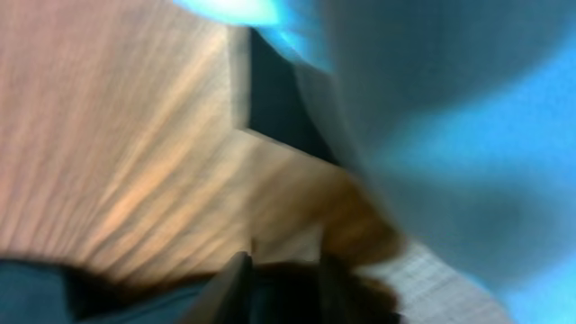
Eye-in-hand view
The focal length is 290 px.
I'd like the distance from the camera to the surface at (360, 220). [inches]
3.3in.
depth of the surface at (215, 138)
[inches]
3.5in.
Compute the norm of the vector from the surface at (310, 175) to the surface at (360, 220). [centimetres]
2.0cm.
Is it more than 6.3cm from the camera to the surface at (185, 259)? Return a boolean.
True
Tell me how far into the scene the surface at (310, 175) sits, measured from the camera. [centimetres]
8.4cm.
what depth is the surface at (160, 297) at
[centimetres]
12.1cm.
